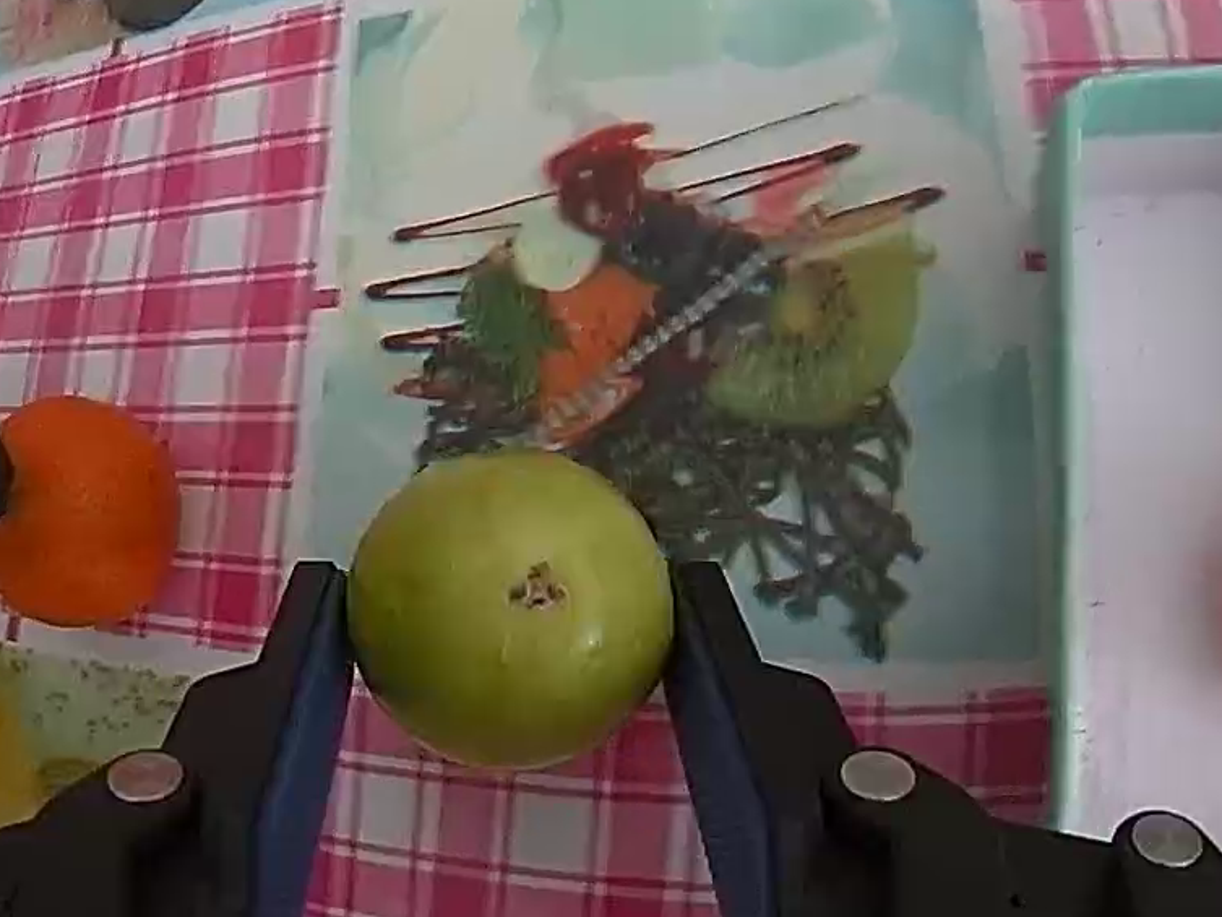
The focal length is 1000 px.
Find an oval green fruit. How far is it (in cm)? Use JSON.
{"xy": [505, 585], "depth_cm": 9.6}
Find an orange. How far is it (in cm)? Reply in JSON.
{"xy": [81, 541], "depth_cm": 14.5}
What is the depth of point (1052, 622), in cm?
11.8
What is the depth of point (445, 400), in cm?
16.0
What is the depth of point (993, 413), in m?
0.130
